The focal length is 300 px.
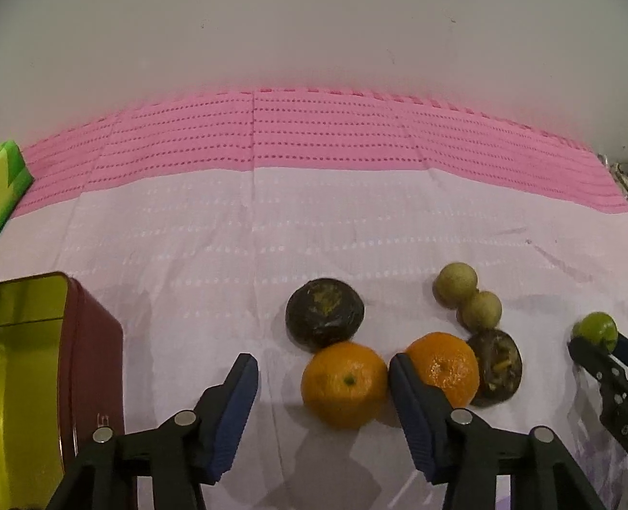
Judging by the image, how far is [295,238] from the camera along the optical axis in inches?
6.95

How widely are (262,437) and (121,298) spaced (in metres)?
0.110

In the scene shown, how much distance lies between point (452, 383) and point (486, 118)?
0.358 meters

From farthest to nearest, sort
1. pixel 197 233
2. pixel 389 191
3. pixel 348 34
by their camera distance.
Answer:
pixel 348 34
pixel 389 191
pixel 197 233

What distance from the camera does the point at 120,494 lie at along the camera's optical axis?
4.2 cm

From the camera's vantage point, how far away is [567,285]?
0.175 meters

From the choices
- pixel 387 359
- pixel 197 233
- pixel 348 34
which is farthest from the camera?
pixel 348 34

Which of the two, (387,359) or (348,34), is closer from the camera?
(387,359)

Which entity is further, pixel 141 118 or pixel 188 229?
pixel 141 118

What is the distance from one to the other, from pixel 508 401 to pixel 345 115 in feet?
0.898

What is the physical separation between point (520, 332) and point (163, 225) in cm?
24.1

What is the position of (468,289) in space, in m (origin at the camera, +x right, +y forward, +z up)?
(0.086, 0.148, -0.018)

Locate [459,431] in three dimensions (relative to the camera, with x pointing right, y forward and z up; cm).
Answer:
(3.9, 6.2, -4.7)

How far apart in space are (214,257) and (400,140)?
0.635ft

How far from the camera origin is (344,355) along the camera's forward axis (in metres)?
0.113

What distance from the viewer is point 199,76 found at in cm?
26.5

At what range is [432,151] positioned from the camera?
0.248 metres

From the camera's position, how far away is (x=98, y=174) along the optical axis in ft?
0.672

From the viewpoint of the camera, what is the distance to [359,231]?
183 mm

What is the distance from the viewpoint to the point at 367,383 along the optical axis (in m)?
0.105

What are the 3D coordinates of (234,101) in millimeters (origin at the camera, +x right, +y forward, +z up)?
(-83, 270, 161)

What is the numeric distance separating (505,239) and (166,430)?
9.24 inches

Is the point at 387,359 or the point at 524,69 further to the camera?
the point at 524,69
